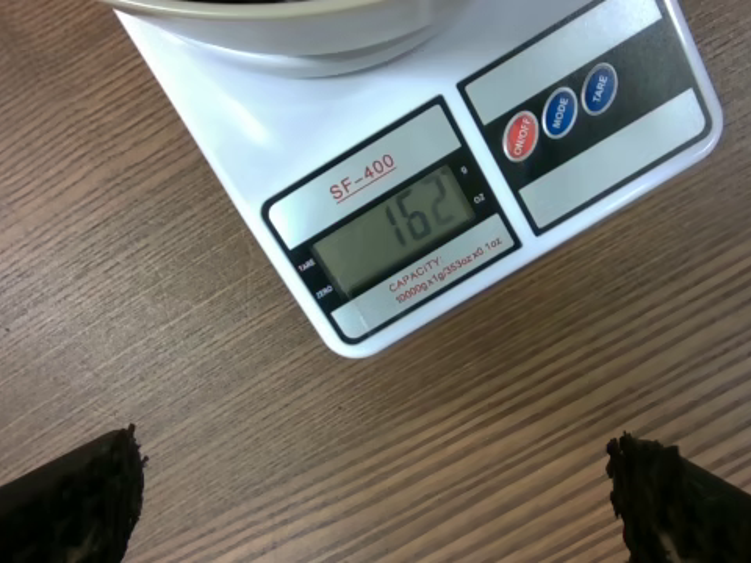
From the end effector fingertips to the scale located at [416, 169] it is 96mm.
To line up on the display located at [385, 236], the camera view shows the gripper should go up.
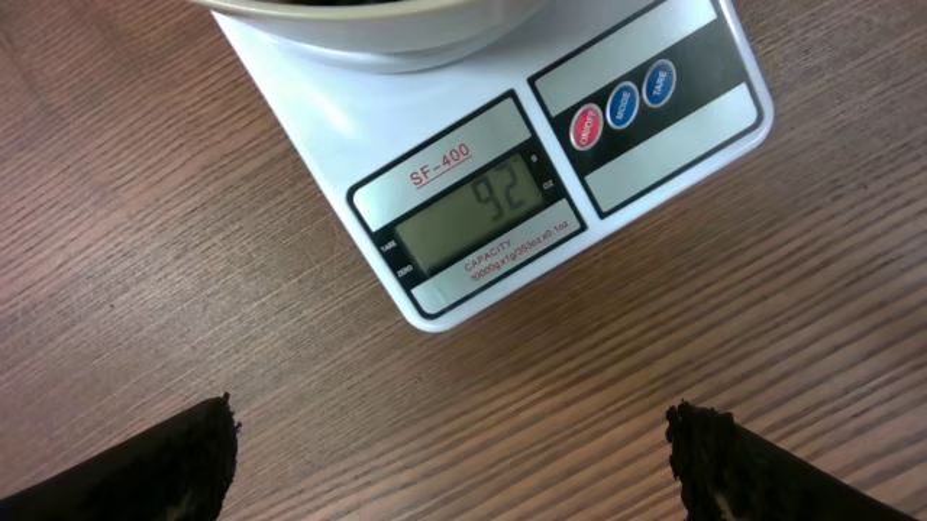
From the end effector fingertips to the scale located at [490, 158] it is 96mm.
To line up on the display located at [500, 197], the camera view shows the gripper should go up.
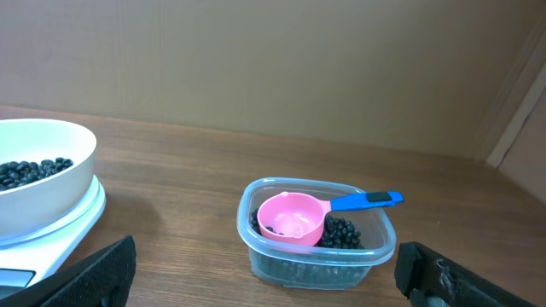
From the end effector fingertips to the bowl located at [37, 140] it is 387mm.
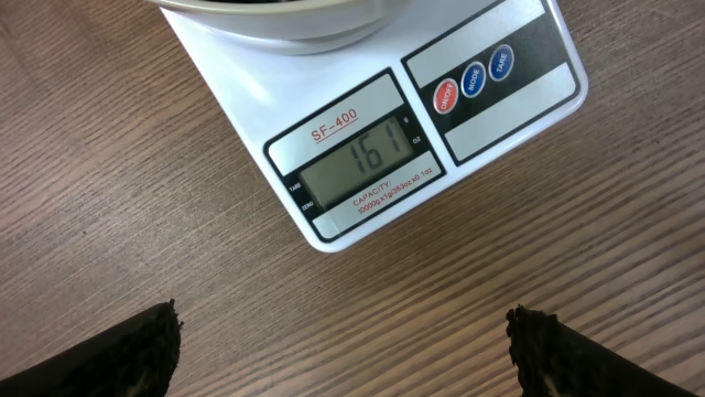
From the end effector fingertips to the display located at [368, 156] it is 87mm.
